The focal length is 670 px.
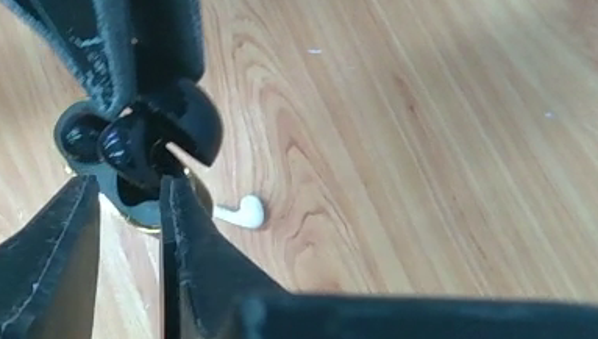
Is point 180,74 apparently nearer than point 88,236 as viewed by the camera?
No

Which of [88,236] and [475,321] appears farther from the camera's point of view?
[88,236]

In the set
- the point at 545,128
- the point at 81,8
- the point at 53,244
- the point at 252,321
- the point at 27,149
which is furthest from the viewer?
the point at 27,149

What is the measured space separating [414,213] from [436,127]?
1.90 inches

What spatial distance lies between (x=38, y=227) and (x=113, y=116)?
0.225ft

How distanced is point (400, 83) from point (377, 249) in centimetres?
9.3

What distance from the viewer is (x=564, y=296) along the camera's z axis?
0.364 metres

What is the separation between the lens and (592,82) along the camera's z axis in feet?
1.247

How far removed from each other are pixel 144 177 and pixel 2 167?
0.290m

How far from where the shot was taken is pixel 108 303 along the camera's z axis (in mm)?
391

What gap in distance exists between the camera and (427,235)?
37.7 centimetres

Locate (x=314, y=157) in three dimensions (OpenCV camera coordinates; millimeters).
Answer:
(7, -7, 391)

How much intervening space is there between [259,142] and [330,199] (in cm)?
5.1

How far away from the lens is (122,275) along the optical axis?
39.3 cm

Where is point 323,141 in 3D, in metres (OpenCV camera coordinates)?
(0.012, -0.016, 0.392)

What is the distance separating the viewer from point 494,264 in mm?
370

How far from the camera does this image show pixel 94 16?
163 mm

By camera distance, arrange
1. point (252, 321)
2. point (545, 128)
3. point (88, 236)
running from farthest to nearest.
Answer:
point (545, 128) → point (88, 236) → point (252, 321)

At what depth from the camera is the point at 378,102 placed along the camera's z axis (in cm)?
39.3

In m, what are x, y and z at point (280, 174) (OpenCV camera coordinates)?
(-0.012, 0.002, 0.392)

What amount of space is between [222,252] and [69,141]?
0.331 ft

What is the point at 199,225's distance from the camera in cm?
11.1

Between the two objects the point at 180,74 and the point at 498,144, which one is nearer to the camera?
the point at 180,74
